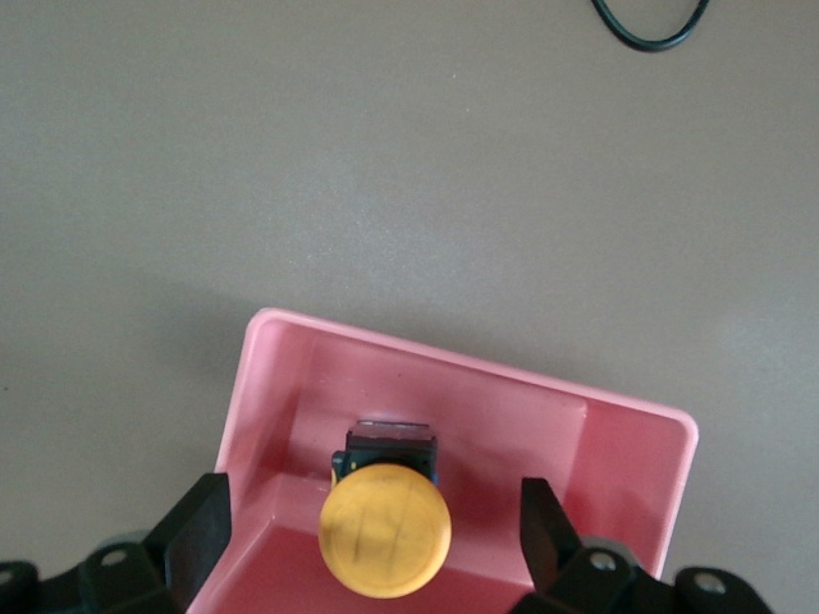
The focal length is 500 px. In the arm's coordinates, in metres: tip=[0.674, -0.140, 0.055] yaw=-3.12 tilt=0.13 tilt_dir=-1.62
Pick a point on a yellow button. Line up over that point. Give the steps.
Yellow button: pixel (385, 525)
Spot straight below the gripper: (380, 489)
Offset right in the picture ~ 0.002 m
Offset up in the picture ~ -0.002 m
Picture right, in the arm's axes = (cos(yaw), sin(yaw)) = (cos(-3.12), sin(-3.12)) = (-1.000, -0.022)
Picture up, in the arm's axes = (-sin(yaw), cos(yaw)) = (0.022, -1.000)
Move = offset right * picture right + offset up * picture up = 0.002 * (-1.000, -0.022) + (-0.002) * (0.022, -1.000) = (-0.002, 0.002) m
Goal = tip + move = (0.674, -0.140) + (-0.002, 0.002) = (0.672, -0.138) m
Distance to move = sqrt((-0.002)**2 + 0.002**2) = 0.003 m
Lined up already (within 0.02 m)? 0.003 < 0.02, so yes
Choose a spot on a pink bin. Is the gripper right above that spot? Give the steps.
Pink bin: pixel (612, 453)
Spot straight below the gripper: (380, 489)
Offset right in the picture ~ 0.090 m
Offset up in the picture ~ 0.001 m
Picture right, in the arm's axes = (cos(yaw), sin(yaw)) = (cos(-3.12), sin(-3.12)) = (-1.000, -0.022)
Picture up, in the arm's axes = (-sin(yaw), cos(yaw)) = (0.022, -1.000)
Move = offset right * picture right + offset up * picture up = 0.090 * (-1.000, -0.022) + 0.001 * (0.022, -1.000) = (-0.090, -0.003) m
Goal = tip + move = (0.674, -0.140) + (-0.090, -0.003) = (0.584, -0.143) m
Distance to move = sqrt((-0.090)**2 + (-0.003)**2) = 0.090 m
Lined up (within 0.02 m)? 0.090 >= 0.02, so no
